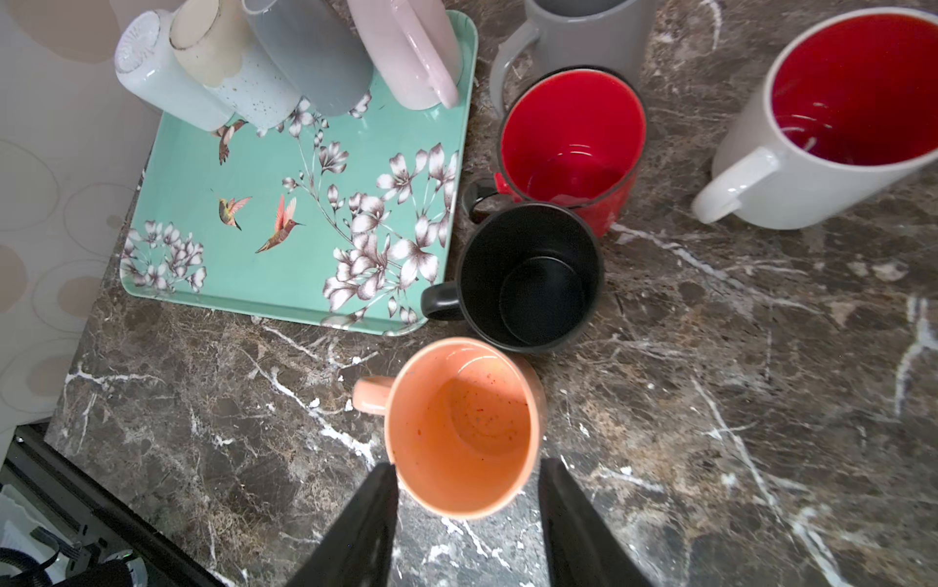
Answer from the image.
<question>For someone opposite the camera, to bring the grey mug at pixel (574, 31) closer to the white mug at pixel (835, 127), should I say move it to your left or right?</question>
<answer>left</answer>
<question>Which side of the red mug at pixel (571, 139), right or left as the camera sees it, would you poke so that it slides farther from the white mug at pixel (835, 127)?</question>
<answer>right</answer>
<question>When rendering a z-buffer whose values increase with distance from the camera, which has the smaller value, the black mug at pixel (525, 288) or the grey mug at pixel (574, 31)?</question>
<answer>the grey mug</answer>
